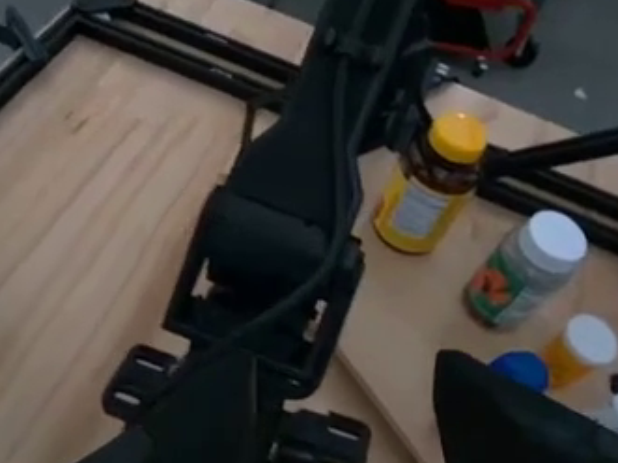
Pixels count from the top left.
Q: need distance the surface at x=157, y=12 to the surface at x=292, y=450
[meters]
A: 0.601 meters
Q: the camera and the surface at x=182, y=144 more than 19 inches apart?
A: yes
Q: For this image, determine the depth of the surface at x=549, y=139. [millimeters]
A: 801 millimeters
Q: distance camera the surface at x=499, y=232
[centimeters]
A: 69.8 centimeters
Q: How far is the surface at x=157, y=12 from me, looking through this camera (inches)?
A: 30.6 inches
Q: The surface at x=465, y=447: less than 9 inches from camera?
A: yes
